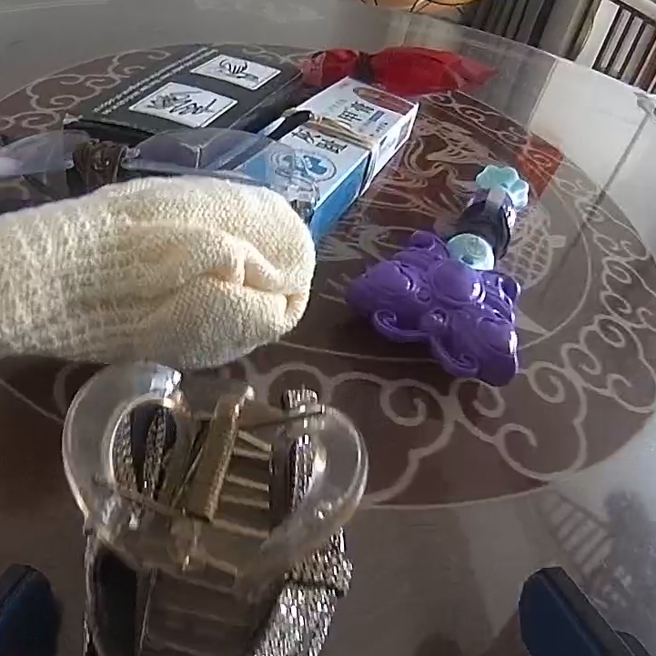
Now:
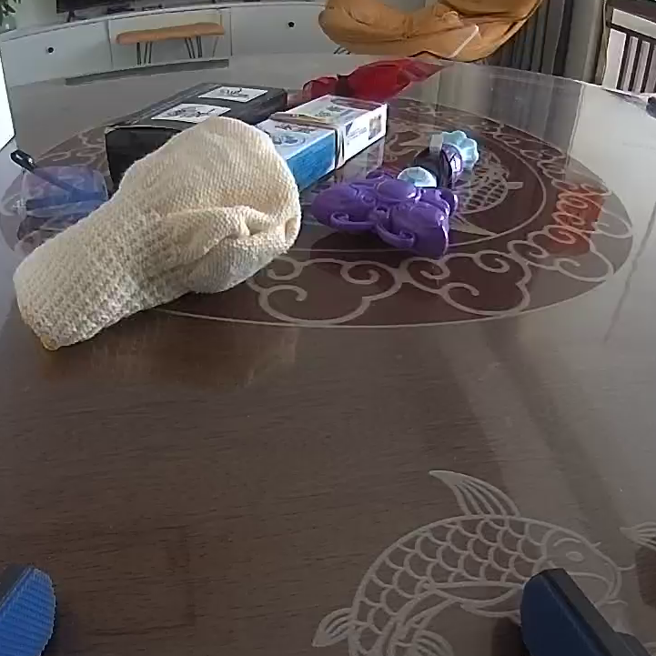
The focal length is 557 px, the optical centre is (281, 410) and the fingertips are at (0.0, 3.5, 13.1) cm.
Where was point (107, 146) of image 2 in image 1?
[66, 126]
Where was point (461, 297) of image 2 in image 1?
[519, 451]
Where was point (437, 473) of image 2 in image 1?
out of view
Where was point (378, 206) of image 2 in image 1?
[435, 309]
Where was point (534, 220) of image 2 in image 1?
[583, 307]
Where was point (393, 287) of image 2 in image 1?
[444, 433]
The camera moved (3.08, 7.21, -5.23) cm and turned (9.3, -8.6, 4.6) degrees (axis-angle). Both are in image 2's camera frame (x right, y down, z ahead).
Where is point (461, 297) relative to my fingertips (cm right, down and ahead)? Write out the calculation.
In image 1: (519, 451)
Lens distortion: noticeable, but triangulation still works here
Without the rotation = (519, 451) rotated by (-9.3, 8.6, -4.6) degrees = (640, 526)
Shift in y = 526 - 297 = 229 px
Pixels from centre = 526 - 410 = 116 px
Depth = (focal length * move down - pixels from centre * move ahead) / shift = (557 * 7.21 - 116 * (-5.23)) / 229 = (4015.97 - (-606.68)) / 229 = 4622.65 / 229 = 20.2 cm
Right of the camera ~ 6.9 cm
Down from the camera ~ -4.3 cm
Offset = (right, down, depth) - fingertips = (6.9, -4.3, 20.2) - (0.0, 3.5, 13.1) = (6.9, -7.8, 7.1) cm
Between the fingers? no
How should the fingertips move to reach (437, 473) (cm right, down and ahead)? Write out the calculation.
In image 1: out of view, so can't triangulate
Estimated depth ~ 14.0 cm
Right of the camera = (x - centre x) * depth / focal length = (437 - 281) * 14.0 / 557 = 3.9 cm
Down from the camera = (y - centre y) * depth / focal length = (473 - 410) * 14.0 / 557 = 1.6 cm
Offset = (right, down, depth) - fingertips = (3.9, 1.6, 14.0) - (0.0, 3.5, 13.1) = (3.9, -1.9, 0.9) cm
Between the fingers? maybe
